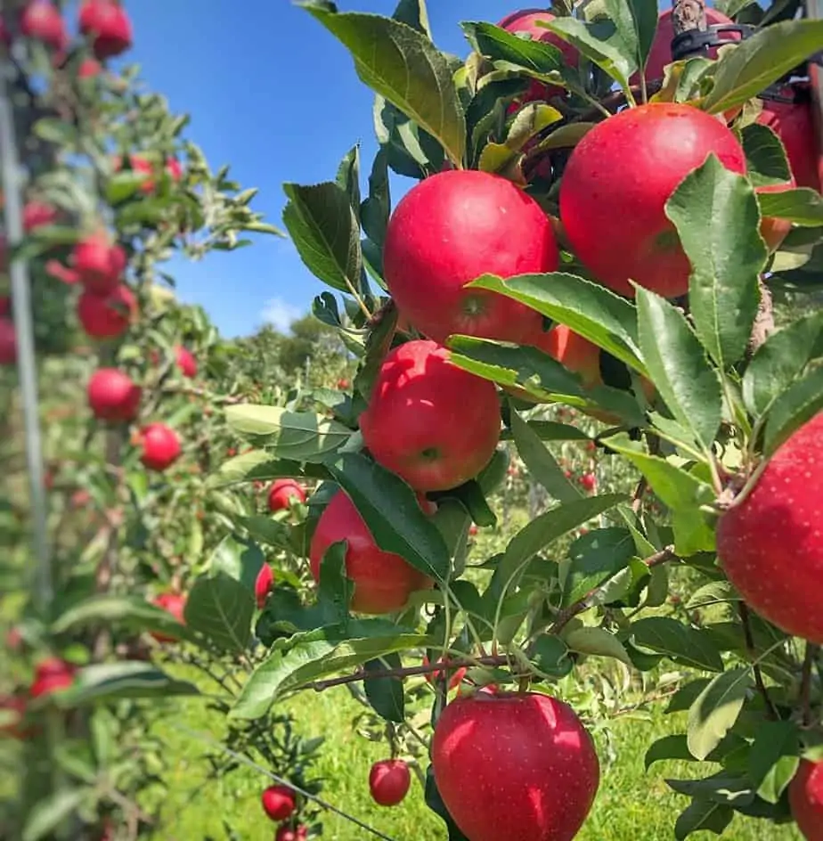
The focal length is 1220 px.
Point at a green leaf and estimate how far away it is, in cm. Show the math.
Position in the image: (721, 256)
Endpoints: (710, 156), (729, 366)
Apparent size = sqrt((729 - 710)**2 + (366 - 156)**2) = 211 px
Actual size ~ 8.0 cm
Distance = focal length * actual size / apparent size = 1220 * 8.0 / 211 = 46.3 cm
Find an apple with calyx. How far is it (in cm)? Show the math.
Position in the image: (638, 191)
Endpoints: (600, 281), (677, 104)
Apparent size = sqrt((677 - 600)**2 + (281 - 104)**2) = 193 px
Actual size ~ 7.8 cm
Distance = focal length * actual size / apparent size = 1220 * 7.8 / 193 = 49.3 cm
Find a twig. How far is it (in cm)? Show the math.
Position in the image: (598, 591)
Endpoints: (549, 629), (673, 548)
Apparent size = sqrt((673 - 549)**2 + (629 - 548)**2) = 148 px
Actual size ~ 6.9 cm
Distance = focal length * actual size / apparent size = 1220 * 6.9 / 148 = 56.9 cm
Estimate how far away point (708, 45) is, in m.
0.555
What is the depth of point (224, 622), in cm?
61.0
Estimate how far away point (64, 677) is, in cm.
71.3
